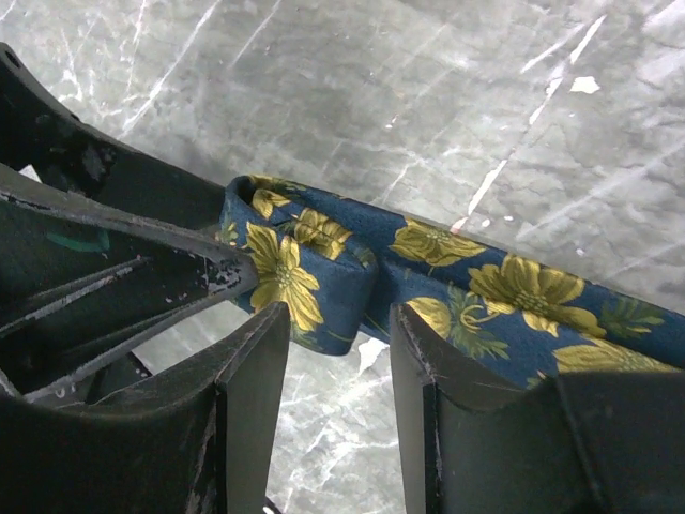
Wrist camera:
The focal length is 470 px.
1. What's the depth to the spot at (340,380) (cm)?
22.8cm
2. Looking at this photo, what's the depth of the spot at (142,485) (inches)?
2.2in
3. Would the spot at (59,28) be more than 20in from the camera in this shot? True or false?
False
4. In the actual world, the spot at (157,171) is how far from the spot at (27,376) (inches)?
4.3in
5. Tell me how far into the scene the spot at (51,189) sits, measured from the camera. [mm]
135mm
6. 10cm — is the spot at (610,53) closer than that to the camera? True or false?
False
